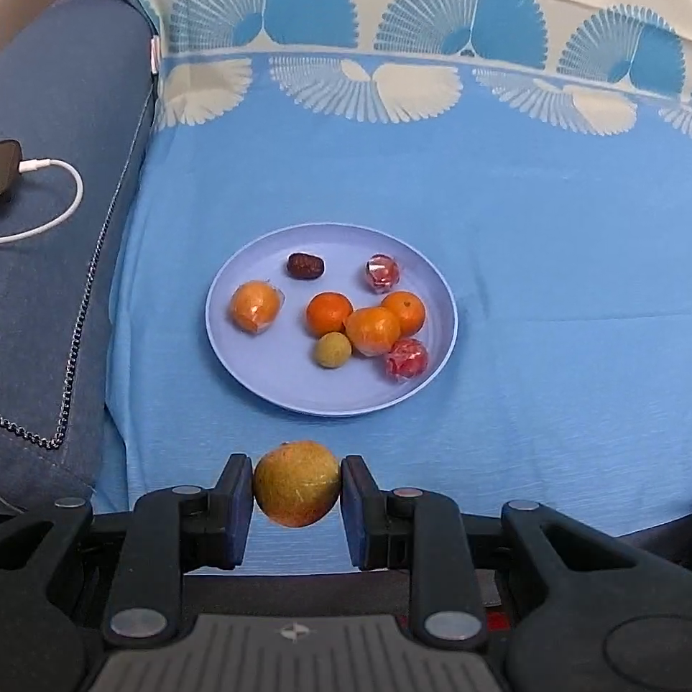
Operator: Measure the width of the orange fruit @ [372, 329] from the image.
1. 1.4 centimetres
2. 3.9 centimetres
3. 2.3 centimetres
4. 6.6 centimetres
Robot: 2. 3.9 centimetres
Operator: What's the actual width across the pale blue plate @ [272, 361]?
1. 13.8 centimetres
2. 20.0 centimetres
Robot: 2. 20.0 centimetres
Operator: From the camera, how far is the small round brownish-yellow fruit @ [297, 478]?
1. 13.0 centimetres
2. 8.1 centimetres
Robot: 1. 13.0 centimetres
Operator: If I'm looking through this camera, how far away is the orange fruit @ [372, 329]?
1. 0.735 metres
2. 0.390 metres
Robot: 2. 0.390 metres
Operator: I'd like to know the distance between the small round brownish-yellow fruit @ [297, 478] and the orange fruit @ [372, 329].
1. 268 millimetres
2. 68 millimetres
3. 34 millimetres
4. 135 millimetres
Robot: 1. 268 millimetres
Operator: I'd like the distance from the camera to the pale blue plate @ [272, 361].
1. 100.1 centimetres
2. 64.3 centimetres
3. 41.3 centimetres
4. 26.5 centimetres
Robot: 3. 41.3 centimetres
